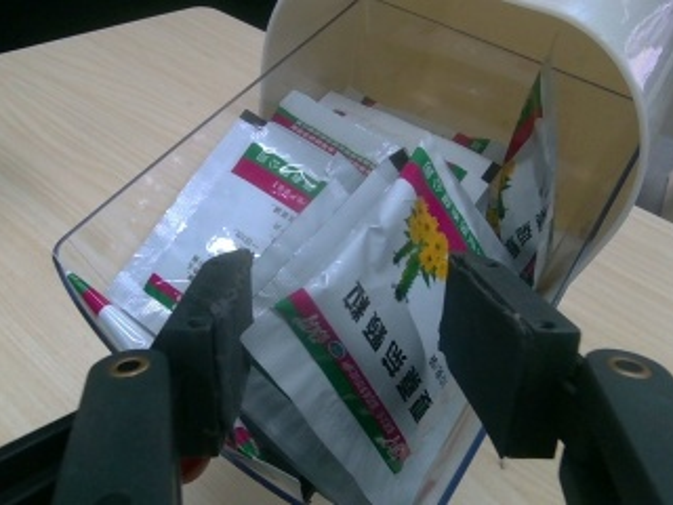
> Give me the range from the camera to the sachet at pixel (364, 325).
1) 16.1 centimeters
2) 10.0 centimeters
2
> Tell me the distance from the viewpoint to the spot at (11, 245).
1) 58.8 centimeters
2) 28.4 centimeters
2
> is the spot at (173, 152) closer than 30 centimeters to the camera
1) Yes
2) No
1
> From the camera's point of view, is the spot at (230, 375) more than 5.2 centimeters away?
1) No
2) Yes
2
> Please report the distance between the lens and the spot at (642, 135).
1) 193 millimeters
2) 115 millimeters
2
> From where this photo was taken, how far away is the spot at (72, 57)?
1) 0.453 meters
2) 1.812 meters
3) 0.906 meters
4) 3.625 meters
1
